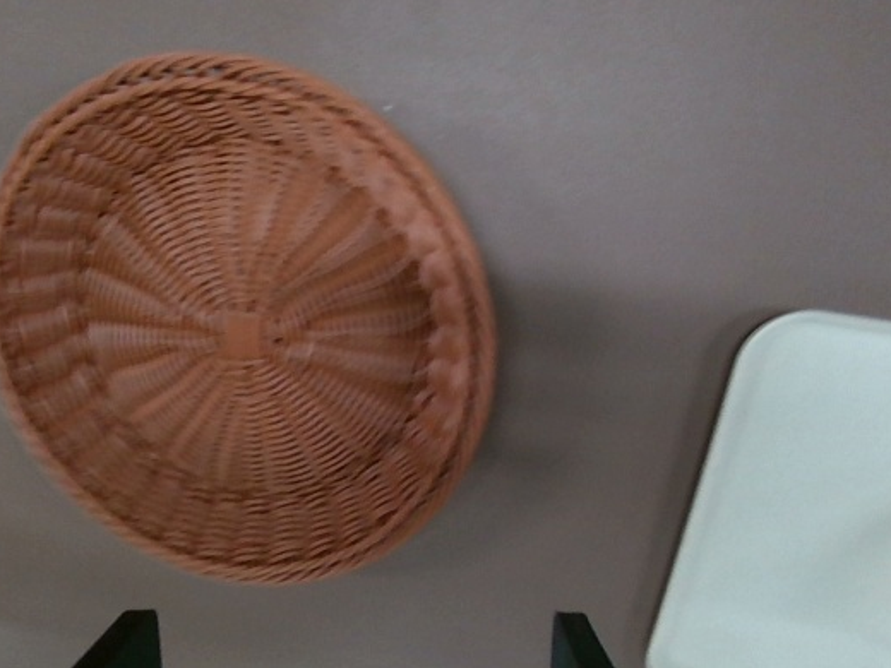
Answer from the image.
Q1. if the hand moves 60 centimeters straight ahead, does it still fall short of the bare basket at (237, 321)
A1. No.

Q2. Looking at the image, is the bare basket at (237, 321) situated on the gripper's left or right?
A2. Left.

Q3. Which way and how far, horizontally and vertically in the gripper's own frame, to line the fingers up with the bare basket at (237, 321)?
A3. Left 9.0 centimeters / up 6.3 centimeters.

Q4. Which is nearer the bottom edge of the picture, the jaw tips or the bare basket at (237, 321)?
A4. The jaw tips.

